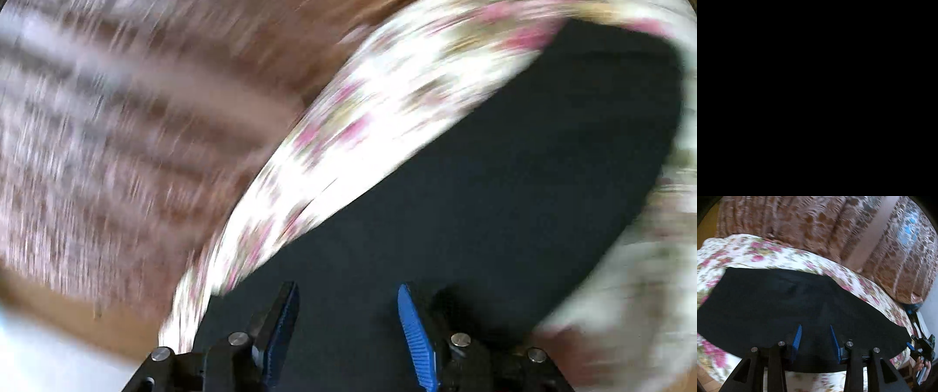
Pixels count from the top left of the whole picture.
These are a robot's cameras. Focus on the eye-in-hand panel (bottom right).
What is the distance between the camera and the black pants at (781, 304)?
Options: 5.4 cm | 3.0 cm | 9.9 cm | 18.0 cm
18.0 cm
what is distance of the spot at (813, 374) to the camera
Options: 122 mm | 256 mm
122 mm
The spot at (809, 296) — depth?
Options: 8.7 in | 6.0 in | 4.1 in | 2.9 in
8.7 in
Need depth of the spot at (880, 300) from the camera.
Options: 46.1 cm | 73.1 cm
46.1 cm
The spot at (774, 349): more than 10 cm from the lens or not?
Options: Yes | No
No
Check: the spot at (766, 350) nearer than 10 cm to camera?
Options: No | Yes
Yes
